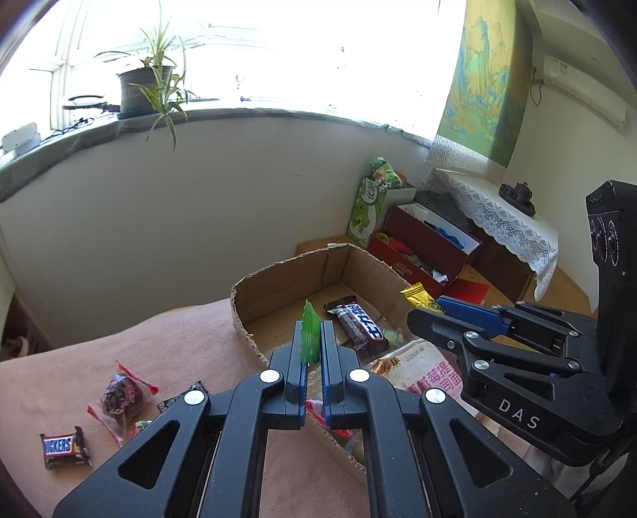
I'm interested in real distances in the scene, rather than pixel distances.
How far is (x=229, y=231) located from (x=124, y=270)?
0.321 meters

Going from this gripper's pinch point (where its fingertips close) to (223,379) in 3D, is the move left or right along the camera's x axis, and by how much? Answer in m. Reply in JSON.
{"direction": "left", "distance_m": 0.084}

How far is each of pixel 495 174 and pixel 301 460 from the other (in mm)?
2105

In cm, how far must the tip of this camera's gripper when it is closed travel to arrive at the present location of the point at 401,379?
11.6

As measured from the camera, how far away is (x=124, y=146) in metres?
0.356

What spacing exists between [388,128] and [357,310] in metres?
0.723

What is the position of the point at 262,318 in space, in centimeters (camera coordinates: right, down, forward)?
(-5.6, 5.9, 26.3)

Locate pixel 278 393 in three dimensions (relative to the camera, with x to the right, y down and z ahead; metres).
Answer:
(-0.012, 0.045, 0.077)

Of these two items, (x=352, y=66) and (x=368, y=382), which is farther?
(x=352, y=66)

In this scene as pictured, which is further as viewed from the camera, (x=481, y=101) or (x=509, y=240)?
(x=481, y=101)

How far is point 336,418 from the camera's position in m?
0.069

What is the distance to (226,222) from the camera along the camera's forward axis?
0.631 metres

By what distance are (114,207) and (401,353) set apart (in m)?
0.614

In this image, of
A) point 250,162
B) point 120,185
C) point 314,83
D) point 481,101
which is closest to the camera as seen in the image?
point 120,185

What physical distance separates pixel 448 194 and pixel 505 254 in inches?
19.37

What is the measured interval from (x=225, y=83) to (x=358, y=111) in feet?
3.135

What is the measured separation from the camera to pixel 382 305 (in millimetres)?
291

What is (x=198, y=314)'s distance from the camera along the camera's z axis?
25.4 cm

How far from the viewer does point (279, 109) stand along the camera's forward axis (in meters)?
0.517

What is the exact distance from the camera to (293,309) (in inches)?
11.01

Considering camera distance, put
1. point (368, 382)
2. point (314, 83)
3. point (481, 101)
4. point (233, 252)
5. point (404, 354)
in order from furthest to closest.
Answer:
point (314, 83), point (481, 101), point (233, 252), point (404, 354), point (368, 382)

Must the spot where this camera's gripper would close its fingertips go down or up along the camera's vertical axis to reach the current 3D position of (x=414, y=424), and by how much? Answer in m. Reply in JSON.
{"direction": "down", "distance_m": 0.019}

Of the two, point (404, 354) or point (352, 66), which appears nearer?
point (404, 354)

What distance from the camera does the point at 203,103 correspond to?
907 mm

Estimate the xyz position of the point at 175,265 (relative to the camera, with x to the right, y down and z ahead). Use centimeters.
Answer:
(-38.7, 0.3, 60.7)

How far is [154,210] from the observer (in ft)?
1.587

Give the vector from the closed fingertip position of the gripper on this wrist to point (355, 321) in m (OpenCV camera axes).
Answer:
(0.044, 0.024, 0.119)
